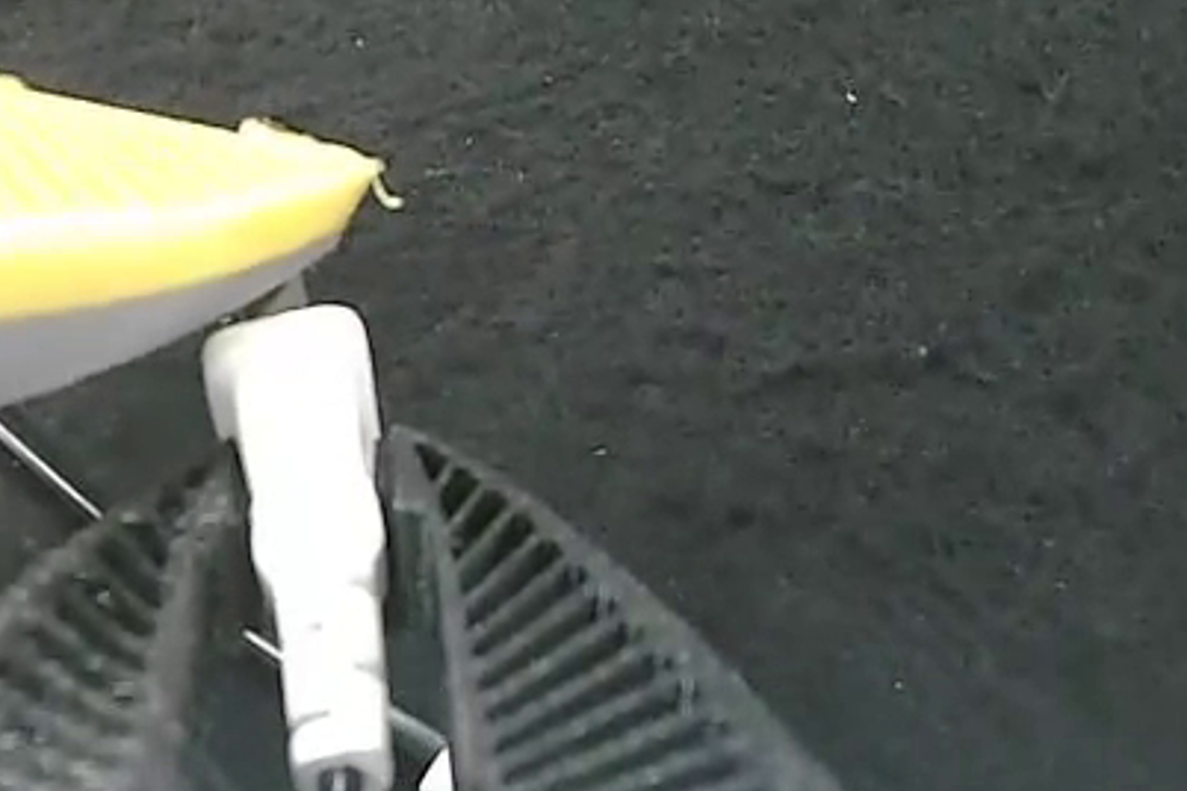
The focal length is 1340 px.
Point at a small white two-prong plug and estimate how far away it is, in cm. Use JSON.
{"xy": [308, 494], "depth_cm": 11.7}
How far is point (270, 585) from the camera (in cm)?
11.5
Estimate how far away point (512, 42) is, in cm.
23.2
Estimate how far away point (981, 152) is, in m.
0.220
